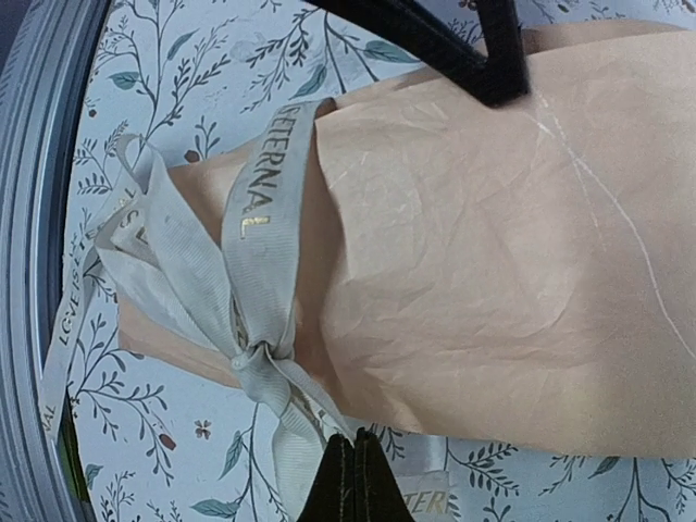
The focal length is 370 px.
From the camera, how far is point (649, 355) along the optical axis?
0.332 ft

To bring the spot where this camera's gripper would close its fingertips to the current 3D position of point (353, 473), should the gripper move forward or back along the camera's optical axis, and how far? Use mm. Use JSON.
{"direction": "back", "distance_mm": 20}

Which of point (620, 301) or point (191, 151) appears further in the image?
point (191, 151)

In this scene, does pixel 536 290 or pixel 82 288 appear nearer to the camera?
pixel 536 290

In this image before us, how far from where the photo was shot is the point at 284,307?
0.112 meters

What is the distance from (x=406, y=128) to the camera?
4.40 inches

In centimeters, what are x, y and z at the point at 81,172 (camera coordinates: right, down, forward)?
(-17.5, -5.6, 19.3)

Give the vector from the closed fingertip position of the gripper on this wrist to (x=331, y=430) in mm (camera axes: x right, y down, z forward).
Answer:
(-7, 2, 17)

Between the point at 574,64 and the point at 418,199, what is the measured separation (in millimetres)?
70

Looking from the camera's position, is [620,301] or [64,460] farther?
[64,460]

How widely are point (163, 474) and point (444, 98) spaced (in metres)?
0.220

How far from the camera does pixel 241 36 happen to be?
191 mm

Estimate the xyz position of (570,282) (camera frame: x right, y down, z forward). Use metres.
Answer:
(0.071, 0.007, 0.105)

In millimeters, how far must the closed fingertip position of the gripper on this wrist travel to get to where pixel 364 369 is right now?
37

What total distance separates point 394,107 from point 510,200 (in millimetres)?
48

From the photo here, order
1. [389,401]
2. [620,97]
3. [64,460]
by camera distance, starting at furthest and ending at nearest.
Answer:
1. [64,460]
2. [389,401]
3. [620,97]

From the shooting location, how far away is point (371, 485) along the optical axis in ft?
0.219

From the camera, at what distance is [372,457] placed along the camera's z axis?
77 millimetres

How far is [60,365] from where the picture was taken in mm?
176

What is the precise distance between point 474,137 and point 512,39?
3.3 centimetres

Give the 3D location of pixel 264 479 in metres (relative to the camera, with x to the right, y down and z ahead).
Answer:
(-0.041, 0.107, 0.155)

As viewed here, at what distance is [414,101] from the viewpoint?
111 millimetres

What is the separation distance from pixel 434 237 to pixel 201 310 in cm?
7.9

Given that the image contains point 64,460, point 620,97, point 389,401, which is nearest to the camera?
point 620,97

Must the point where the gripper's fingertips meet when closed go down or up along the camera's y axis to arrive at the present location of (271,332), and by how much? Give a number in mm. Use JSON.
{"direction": "up", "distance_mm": 30}

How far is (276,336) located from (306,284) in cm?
1.9

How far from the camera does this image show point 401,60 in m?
0.176
